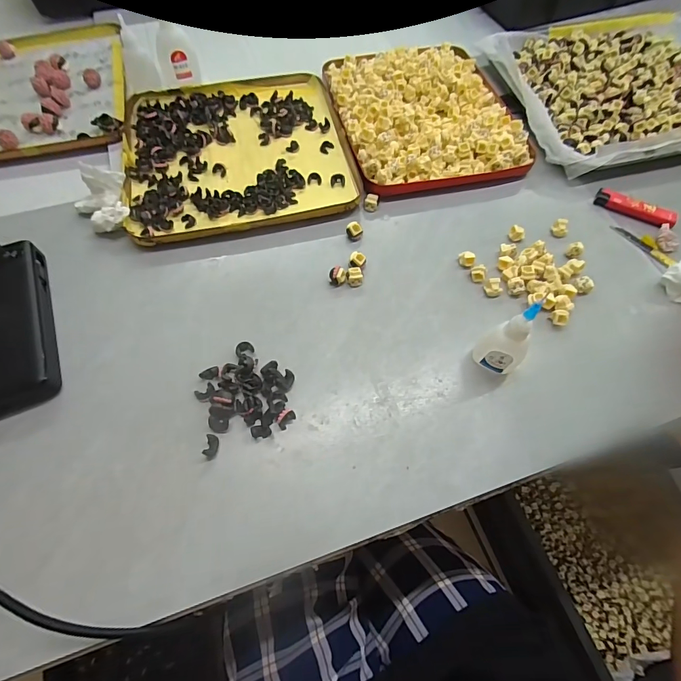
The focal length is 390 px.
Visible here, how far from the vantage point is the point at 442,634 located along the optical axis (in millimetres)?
368

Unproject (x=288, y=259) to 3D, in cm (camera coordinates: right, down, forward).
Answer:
(-5.1, -8.0, 38.7)

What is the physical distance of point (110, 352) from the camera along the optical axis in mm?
337

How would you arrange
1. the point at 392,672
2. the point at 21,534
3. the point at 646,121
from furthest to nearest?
1. the point at 646,121
2. the point at 392,672
3. the point at 21,534

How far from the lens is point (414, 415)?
1.045 feet

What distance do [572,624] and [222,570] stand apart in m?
0.714

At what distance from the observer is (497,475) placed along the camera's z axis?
30.0cm

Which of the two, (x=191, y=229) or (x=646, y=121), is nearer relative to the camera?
(x=191, y=229)

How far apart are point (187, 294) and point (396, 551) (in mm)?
341

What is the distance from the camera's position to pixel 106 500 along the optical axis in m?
0.286

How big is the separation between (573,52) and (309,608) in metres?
0.726

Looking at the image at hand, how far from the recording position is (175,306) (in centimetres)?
36.0

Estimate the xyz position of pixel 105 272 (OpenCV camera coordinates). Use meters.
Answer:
(-0.222, -0.064, 0.371)

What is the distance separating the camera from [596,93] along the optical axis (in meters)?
0.486

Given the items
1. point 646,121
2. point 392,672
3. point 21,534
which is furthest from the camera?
point 646,121

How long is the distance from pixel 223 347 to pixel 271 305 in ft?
0.191

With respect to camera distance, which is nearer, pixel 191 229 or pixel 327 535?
pixel 327 535

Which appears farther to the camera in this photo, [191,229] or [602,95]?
[602,95]

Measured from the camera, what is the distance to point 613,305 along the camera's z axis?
0.373m

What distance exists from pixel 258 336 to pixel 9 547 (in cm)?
22.6

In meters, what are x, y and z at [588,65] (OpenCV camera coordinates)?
(0.324, -0.359, 0.514)

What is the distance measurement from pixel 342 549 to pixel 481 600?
210mm

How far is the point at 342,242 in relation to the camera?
15.79 inches
